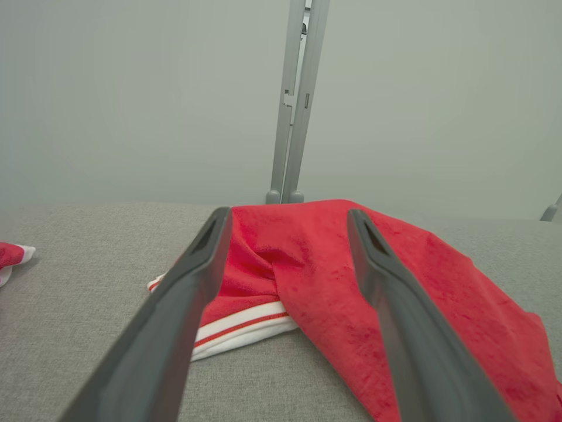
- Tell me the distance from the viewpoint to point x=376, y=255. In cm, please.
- Looks like 8.3 cm.
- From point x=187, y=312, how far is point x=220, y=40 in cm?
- They're about 65.5 cm apart.
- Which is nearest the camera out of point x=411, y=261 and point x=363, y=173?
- Point x=411, y=261, it seems.
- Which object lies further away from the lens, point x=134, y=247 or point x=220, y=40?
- Point x=220, y=40 is more distant.
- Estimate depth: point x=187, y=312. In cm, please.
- About 6.8 cm from the camera.
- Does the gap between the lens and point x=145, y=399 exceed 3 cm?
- Yes.
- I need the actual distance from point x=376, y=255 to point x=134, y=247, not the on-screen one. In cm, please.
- ~32.2 cm
